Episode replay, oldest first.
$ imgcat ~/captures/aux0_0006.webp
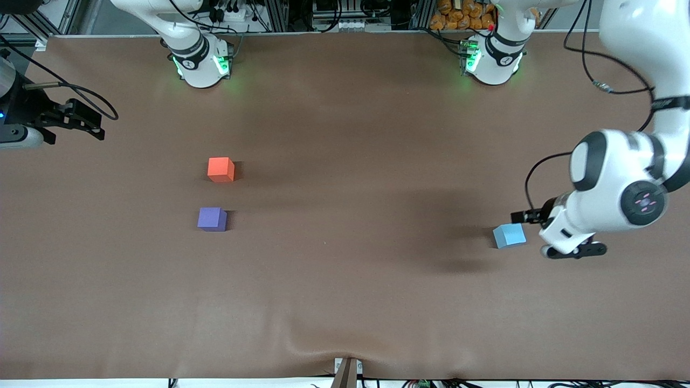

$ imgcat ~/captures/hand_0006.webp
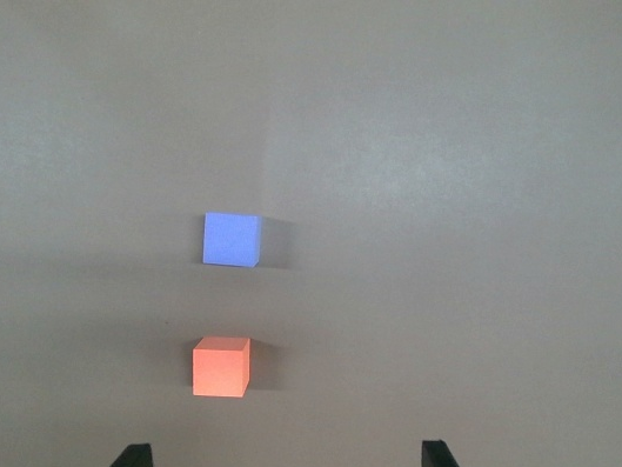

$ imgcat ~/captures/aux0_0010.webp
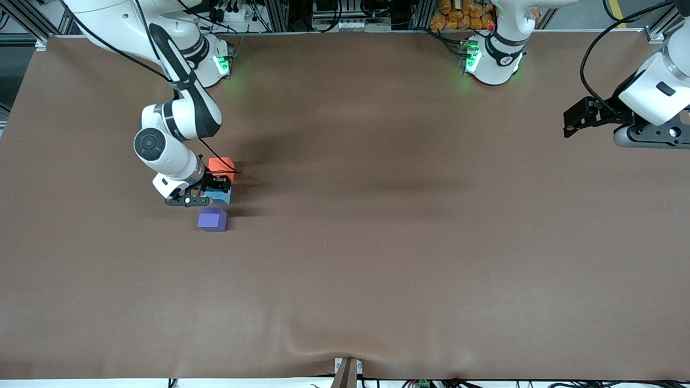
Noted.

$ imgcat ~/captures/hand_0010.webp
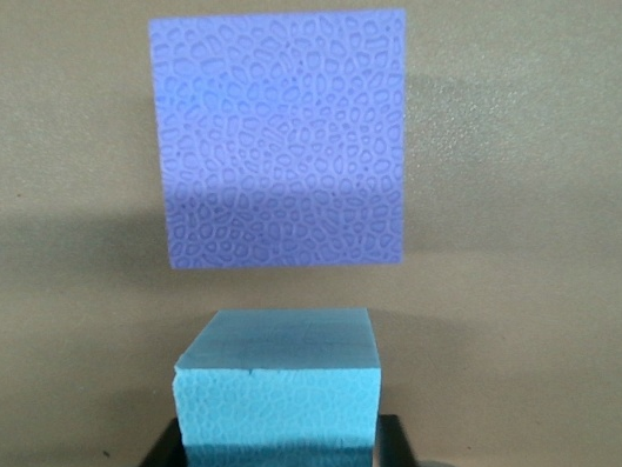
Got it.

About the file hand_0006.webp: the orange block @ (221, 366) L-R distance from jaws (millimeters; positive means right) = -104
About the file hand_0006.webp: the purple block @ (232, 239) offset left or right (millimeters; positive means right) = -85
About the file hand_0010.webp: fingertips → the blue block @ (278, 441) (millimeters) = 38
